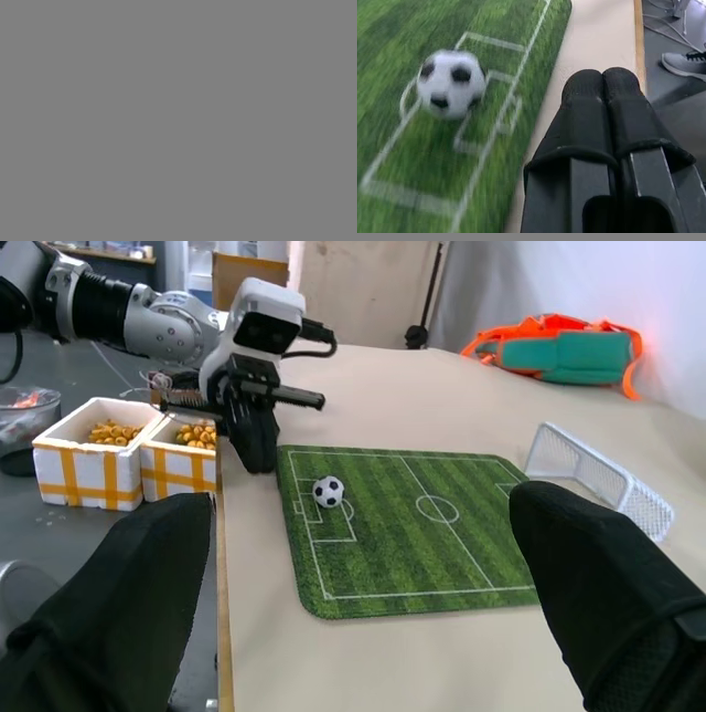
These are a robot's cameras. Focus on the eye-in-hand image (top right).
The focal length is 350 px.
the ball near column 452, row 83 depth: 12.1 centimetres
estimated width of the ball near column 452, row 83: 2.3 centimetres
